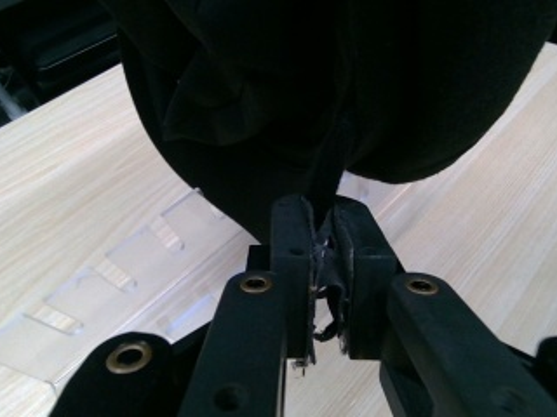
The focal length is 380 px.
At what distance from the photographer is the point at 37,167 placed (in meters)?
0.379

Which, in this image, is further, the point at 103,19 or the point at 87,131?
the point at 103,19

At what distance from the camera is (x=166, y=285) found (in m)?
0.268

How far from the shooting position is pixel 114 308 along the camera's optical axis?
0.795ft

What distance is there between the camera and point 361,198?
300mm

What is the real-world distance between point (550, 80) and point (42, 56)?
110.7 centimetres

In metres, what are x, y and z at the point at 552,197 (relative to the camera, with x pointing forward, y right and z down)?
(0.285, 0.211, -0.009)

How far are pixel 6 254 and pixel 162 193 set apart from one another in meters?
0.136

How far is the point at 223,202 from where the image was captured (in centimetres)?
21.3

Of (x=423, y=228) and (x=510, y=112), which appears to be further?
(x=510, y=112)

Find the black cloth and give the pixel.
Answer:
(335,87)

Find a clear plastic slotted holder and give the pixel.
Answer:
[91,299]

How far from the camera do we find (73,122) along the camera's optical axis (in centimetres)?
41.9

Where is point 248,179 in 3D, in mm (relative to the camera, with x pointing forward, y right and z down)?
(195, -16, -15)

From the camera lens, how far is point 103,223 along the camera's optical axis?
32.4cm

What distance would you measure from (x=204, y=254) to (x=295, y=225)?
0.642 ft

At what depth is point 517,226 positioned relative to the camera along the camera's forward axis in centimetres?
27.3

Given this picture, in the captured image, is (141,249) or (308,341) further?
(141,249)
